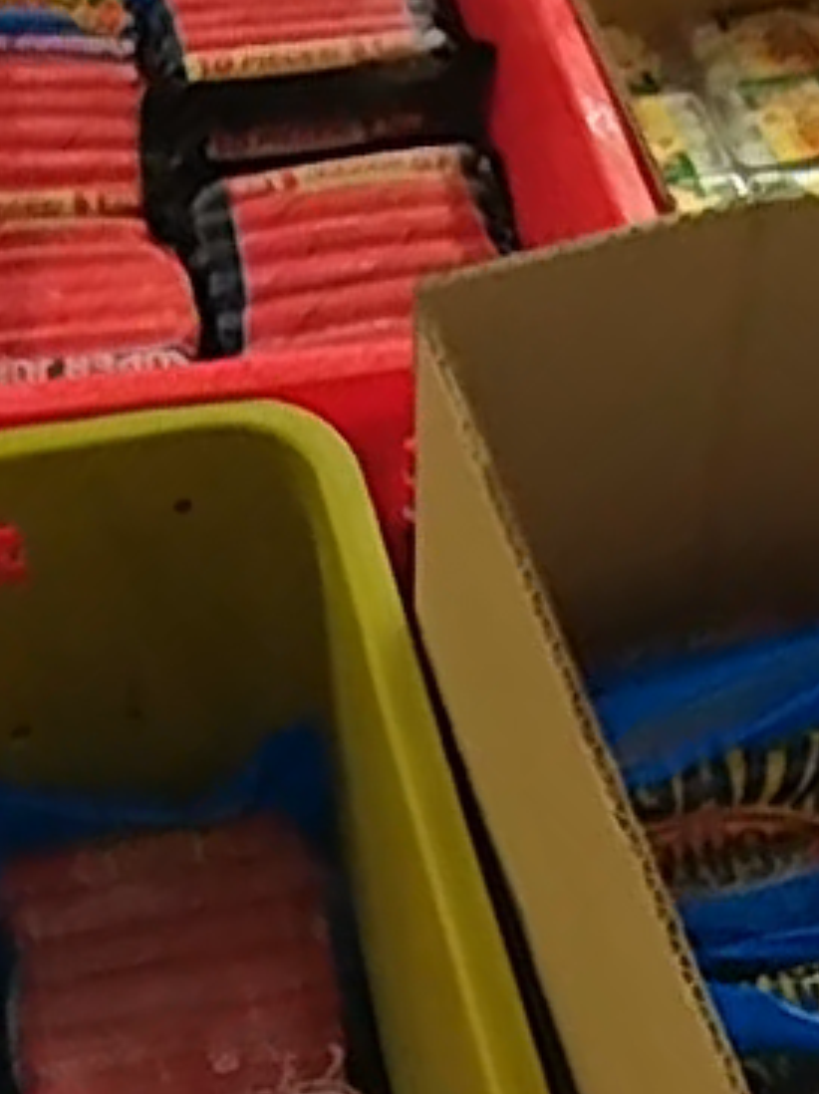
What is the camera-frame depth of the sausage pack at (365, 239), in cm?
78.3
